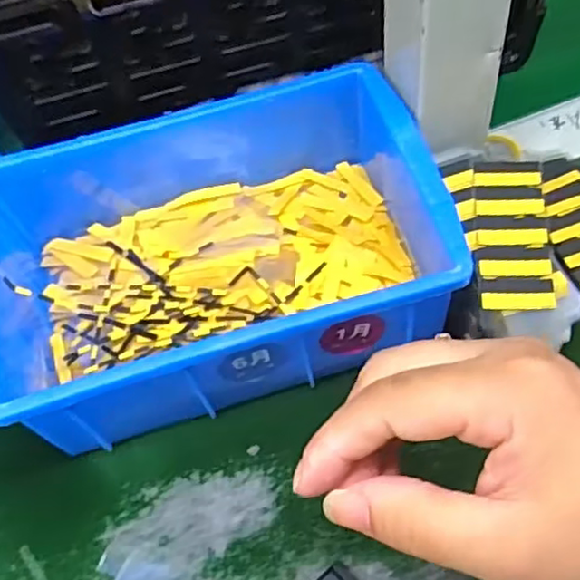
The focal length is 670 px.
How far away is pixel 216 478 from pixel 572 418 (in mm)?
172

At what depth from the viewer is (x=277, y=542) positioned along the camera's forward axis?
10.61 inches

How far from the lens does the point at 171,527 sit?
280 millimetres

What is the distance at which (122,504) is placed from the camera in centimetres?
28.9

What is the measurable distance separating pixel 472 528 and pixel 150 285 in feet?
0.663

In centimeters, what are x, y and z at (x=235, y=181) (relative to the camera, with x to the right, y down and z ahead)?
(-2.7, -5.5, 36.4)

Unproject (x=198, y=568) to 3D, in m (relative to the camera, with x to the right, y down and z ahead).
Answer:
(-0.038, 0.114, 0.268)

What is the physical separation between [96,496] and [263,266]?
0.414 feet

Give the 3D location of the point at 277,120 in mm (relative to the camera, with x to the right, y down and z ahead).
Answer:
(-5, -82, 342)

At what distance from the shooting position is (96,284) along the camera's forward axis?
0.333 m

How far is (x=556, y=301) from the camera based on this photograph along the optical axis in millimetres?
266

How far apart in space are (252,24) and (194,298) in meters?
0.138

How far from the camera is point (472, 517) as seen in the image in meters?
0.167

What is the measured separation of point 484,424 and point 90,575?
187 mm

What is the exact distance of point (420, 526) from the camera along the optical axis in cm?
17.2

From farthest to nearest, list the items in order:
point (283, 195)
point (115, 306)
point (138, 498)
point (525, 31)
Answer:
point (525, 31), point (283, 195), point (115, 306), point (138, 498)

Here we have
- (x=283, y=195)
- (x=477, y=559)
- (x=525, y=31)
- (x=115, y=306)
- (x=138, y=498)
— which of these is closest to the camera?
(x=477, y=559)

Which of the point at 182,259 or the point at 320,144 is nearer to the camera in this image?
the point at 182,259

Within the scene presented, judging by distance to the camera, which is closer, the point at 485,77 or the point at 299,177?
the point at 485,77

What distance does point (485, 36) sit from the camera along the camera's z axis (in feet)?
0.953

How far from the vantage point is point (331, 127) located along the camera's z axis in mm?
355

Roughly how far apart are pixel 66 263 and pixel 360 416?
21.7 cm
